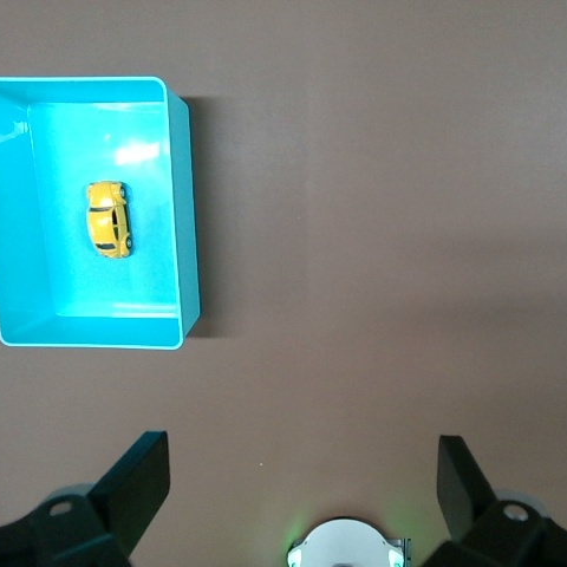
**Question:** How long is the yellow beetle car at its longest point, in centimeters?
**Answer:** 10.4

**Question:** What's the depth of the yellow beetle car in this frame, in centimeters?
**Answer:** 60.8

